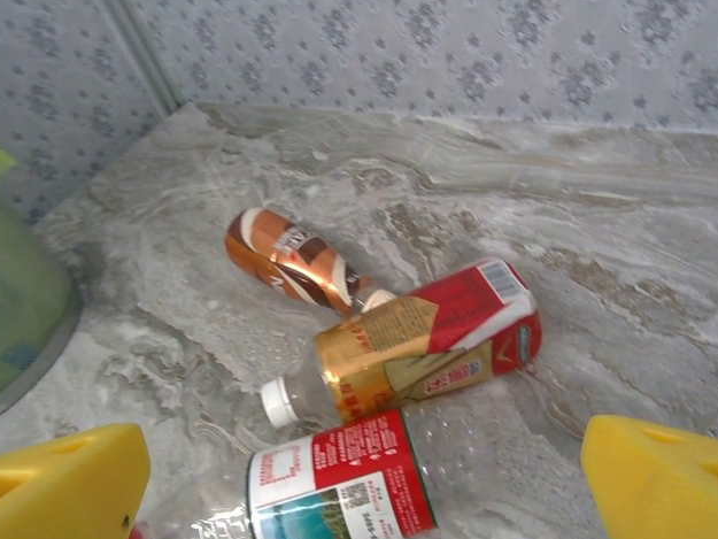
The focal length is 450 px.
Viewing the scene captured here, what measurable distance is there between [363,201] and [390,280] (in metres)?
0.117

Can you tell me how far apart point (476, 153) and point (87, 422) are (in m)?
0.446

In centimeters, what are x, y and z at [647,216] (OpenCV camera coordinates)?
(24.4, -4.5, 37.6)

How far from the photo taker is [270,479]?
0.234m

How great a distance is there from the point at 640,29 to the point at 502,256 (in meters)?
0.257

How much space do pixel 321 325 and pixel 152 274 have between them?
0.213 metres

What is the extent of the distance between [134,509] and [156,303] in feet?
1.239

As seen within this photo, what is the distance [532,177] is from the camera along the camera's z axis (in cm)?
44.1

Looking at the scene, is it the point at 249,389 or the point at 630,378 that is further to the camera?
the point at 249,389

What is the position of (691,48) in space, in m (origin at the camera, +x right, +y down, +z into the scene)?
(0.304, -0.202, 0.408)

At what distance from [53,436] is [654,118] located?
63.6 centimetres

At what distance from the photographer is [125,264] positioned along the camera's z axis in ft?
1.613

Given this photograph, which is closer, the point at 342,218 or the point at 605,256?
the point at 605,256

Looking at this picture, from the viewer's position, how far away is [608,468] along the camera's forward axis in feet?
0.277

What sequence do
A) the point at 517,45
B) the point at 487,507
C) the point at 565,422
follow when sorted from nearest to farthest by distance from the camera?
the point at 487,507
the point at 565,422
the point at 517,45

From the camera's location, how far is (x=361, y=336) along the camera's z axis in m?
0.278

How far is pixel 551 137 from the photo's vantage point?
476 millimetres

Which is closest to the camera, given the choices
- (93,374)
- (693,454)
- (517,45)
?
(693,454)

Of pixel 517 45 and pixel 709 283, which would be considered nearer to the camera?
pixel 709 283

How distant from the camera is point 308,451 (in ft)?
0.797

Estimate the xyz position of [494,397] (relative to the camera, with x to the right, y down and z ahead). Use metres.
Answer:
(0.091, 0.086, 0.301)

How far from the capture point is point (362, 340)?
0.276 meters

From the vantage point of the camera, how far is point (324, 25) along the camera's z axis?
1.849 feet
